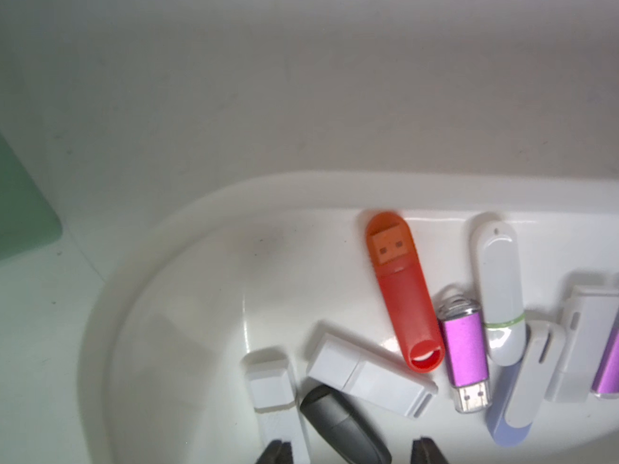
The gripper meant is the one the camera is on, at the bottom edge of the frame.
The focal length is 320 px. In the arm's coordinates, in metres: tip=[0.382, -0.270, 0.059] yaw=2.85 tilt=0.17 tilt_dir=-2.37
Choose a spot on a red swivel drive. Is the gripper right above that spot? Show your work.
Red swivel drive: pixel (389, 239)
Where the gripper would land: (348, 368)
Error right in the picture ≈ 0.015 m
Error up in the picture ≈ 0.054 m
Picture right, in the arm's axes = (cos(yaw), sin(yaw)) = (cos(2.85), sin(2.85)) = (-0.958, 0.287)
Picture up, in the arm's axes = (-sin(yaw), cos(yaw)) = (-0.287, -0.958)
Move = error right × picture right + error up × picture up = 0.015 × (-0.958, 0.287) + 0.054 × (-0.287, -0.958) = (-0.030, -0.047) m
New position = tip + move = (0.382, -0.270) + (-0.030, -0.047) = (0.352, -0.317) m
Length of the move = √((-0.030)² + (-0.047)²) = 0.056 m
Lined up (within 0.02 m)? 0.056 ≥ 0.02, so no
